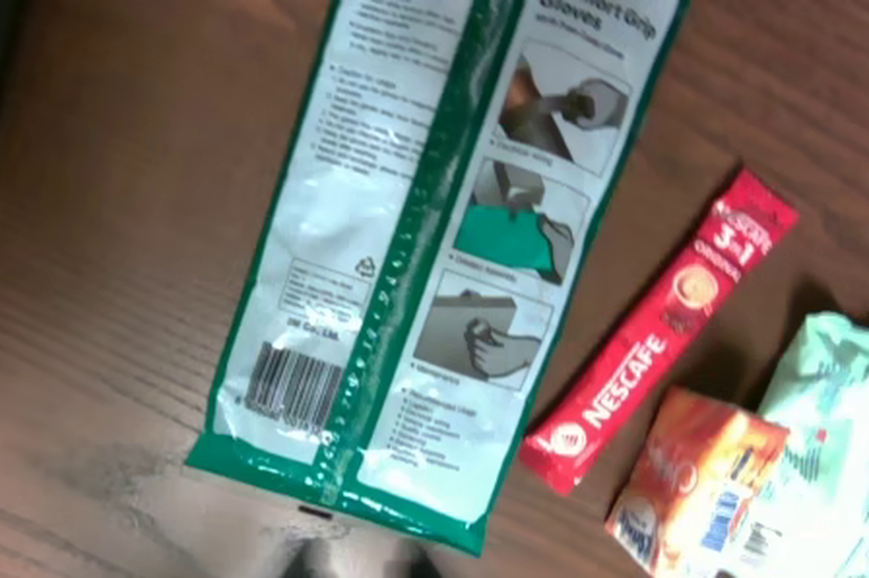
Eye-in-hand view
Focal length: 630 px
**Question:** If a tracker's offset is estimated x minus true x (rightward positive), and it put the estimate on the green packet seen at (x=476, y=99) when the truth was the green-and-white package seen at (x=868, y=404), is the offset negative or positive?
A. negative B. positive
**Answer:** A

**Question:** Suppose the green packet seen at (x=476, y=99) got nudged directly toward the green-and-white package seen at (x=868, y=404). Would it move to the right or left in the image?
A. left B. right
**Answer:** B

